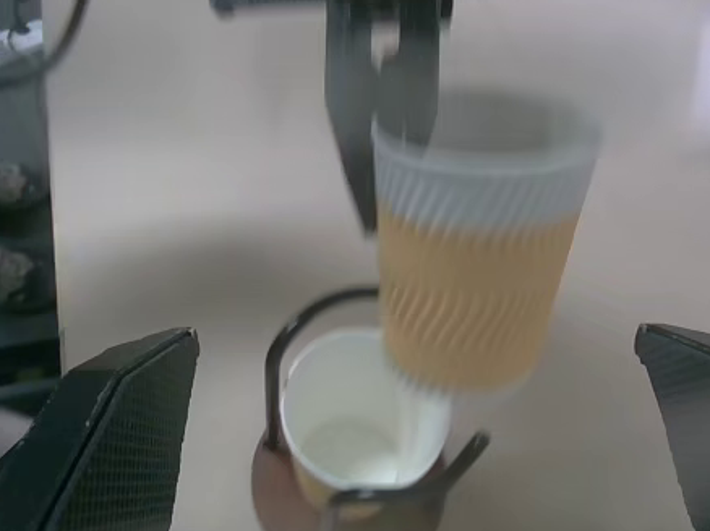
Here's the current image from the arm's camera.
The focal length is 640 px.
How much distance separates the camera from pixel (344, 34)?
7.2 inches.
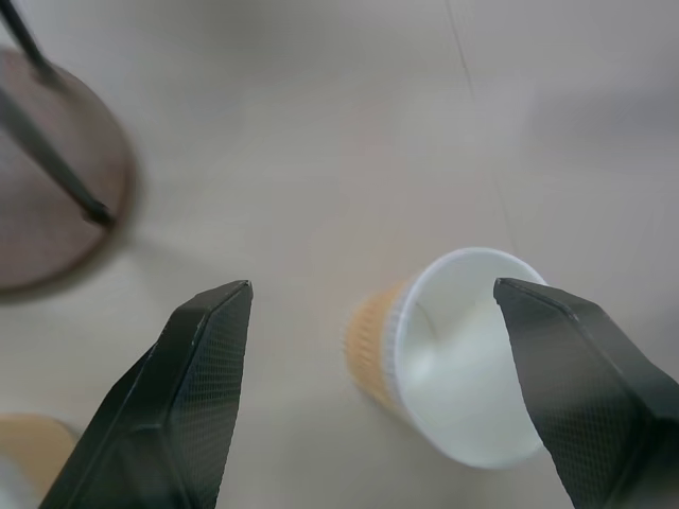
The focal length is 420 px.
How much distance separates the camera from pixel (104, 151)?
7.6 inches.
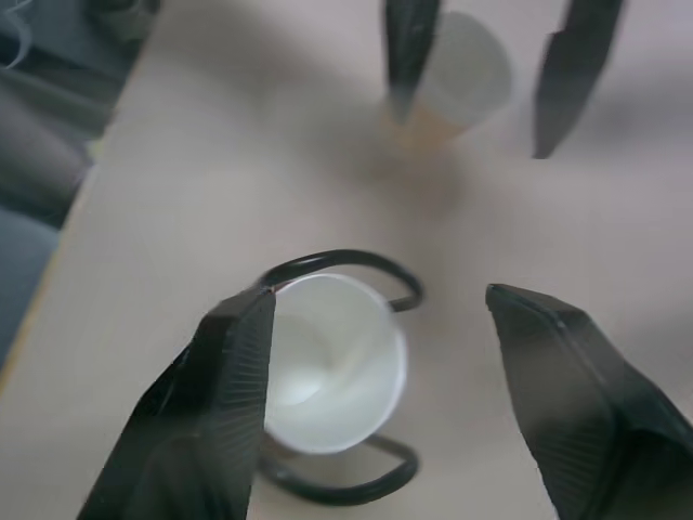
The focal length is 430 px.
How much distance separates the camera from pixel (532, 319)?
3.2 inches.
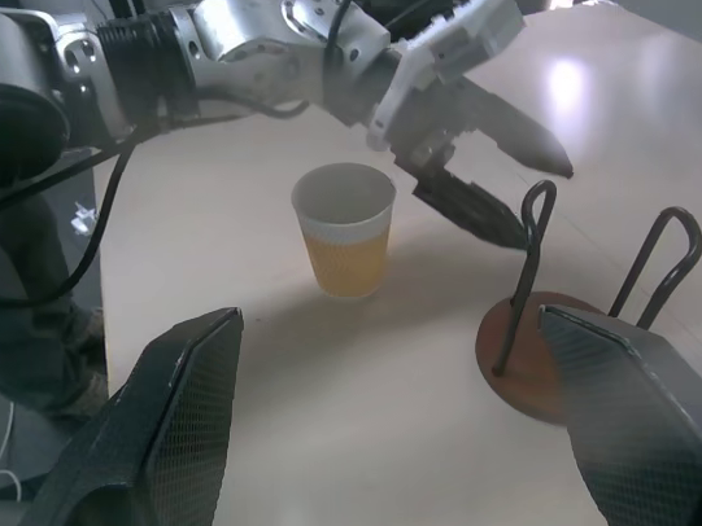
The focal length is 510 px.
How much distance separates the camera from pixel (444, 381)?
13.2 inches.
